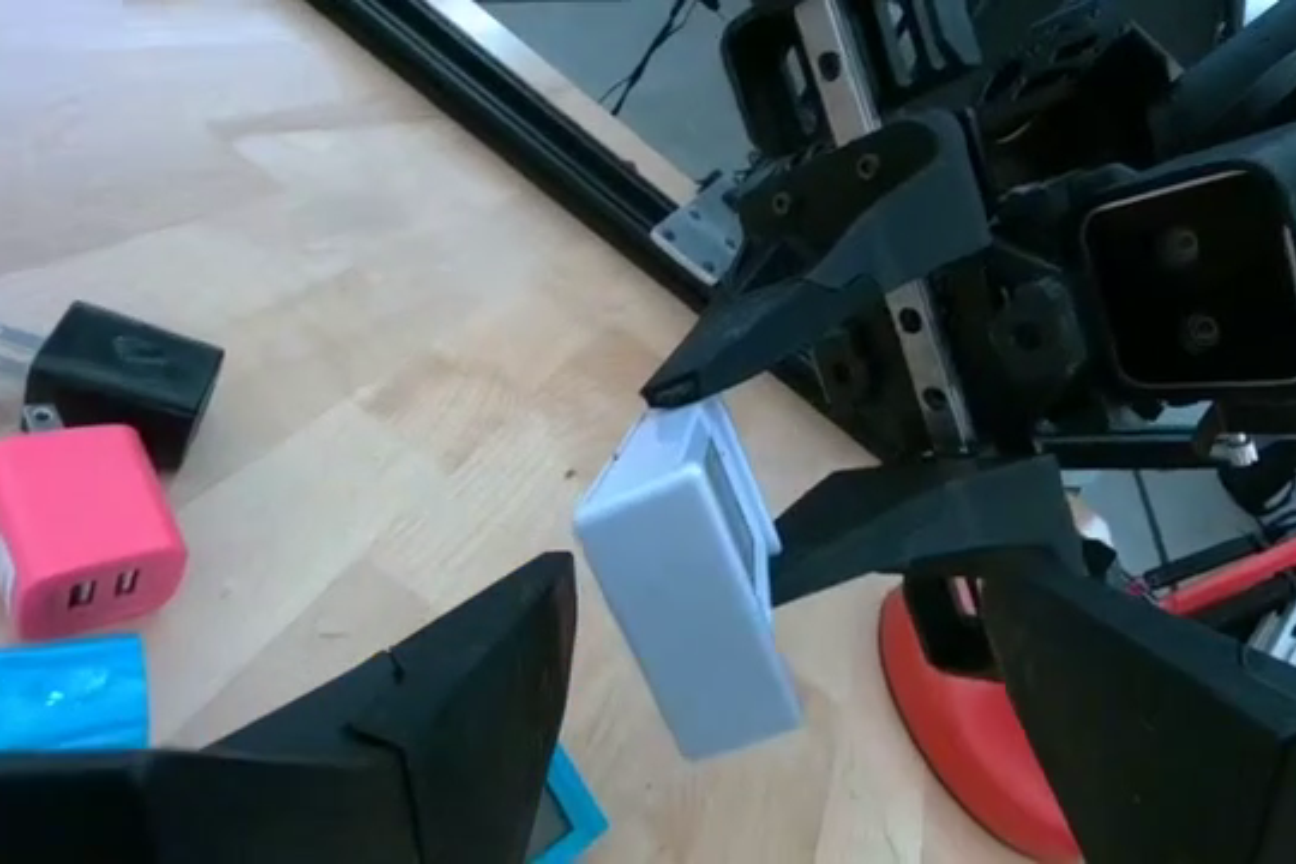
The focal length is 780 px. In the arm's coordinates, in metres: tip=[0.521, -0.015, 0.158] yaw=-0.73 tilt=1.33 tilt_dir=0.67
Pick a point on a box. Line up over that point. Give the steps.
Box: at (687, 589)
Spot straight below the gripper: (767, 584)
Offset right in the image ≈ -0.016 m
Offset up in the image ≈ -0.013 m
Image right, in the arm's axes = (cos(yaw), sin(yaw)) = (cos(-0.73), sin(-0.73)) = (0.745, -0.667)
Image up, in the arm's axes = (-sin(yaw), cos(yaw)) = (0.667, 0.745)
Move = offset right × image right + offset up × image up = -0.016 × (0.745, -0.667) + (-0.013) × (0.667, 0.745) = (-0.021, 0.001) m
New position = tip + move = (0.521, -0.015) + (-0.021, 0.001) = (0.500, -0.014) m
Distance to move = √((-0.021)² + 0.001²) = 0.021 m
Lined up to begin with (within 0.02 m)? 0.021 ≥ 0.02, so no
